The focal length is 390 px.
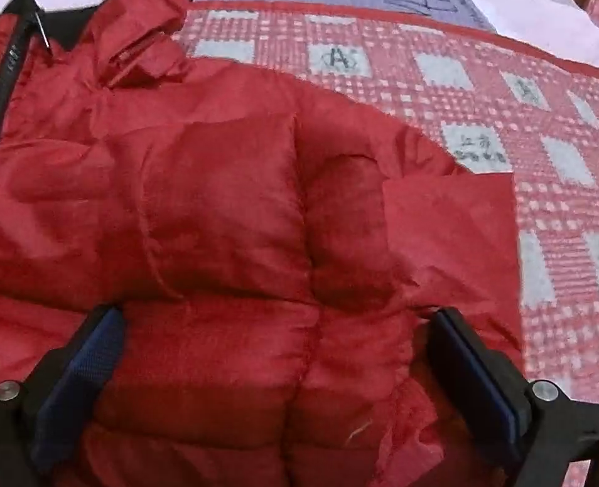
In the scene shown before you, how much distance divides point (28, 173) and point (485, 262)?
6.35 inches

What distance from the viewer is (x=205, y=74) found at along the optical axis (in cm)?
16.3

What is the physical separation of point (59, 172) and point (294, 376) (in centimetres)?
9.5

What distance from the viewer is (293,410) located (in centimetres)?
8.9

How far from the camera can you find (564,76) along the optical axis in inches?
11.39

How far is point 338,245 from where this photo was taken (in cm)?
10.3

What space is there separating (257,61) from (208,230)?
17.5cm

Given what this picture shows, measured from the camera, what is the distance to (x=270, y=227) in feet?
0.337

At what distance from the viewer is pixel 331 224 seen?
0.103m

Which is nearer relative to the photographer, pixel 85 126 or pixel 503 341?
pixel 503 341

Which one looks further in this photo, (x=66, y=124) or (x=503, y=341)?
(x=66, y=124)

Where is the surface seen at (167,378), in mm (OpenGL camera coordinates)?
(-34, -36, -92)

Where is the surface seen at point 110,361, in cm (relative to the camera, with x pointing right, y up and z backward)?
(-5.1, -3.4, -9.5)

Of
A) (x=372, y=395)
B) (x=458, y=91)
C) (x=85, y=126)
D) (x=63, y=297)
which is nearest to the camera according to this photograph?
(x=372, y=395)

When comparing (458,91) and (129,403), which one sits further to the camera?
(458,91)

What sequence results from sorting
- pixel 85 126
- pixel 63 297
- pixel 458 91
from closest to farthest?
pixel 63 297 < pixel 85 126 < pixel 458 91

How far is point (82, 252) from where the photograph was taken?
0.107m

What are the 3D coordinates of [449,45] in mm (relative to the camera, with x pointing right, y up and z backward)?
(127, 160, -274)

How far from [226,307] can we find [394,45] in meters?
0.248

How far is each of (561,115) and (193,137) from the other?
0.953ft

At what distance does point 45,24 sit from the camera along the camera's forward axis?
159 mm

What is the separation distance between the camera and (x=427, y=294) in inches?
4.58

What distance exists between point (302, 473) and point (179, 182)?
8.4cm
